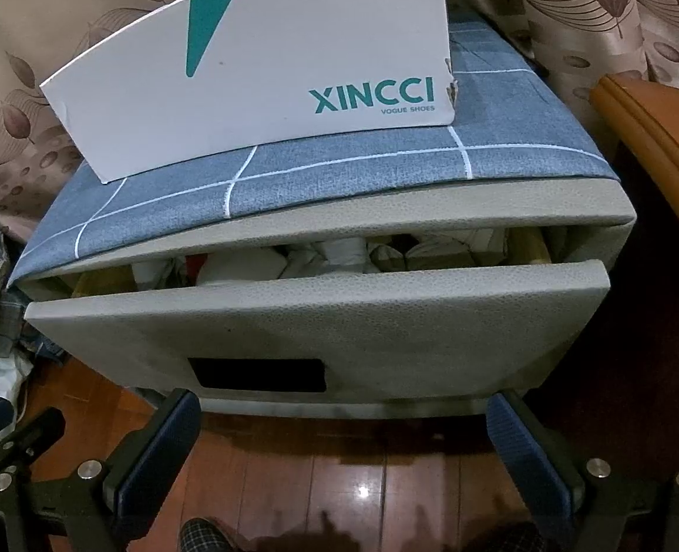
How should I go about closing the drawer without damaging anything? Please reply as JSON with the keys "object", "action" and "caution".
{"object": "drawer", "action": "push the front panel evenly and slowly until it shuts", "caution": "make sure none of the contents stick up and get caught"}

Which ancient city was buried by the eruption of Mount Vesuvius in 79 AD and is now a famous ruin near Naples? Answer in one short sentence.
It was the Roman city of Pompeii.

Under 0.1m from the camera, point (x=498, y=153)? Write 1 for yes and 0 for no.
0

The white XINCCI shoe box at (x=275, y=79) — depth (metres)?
0.201m.

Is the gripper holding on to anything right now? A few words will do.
No, it's empty

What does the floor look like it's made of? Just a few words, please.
Reddish-brown wood boards

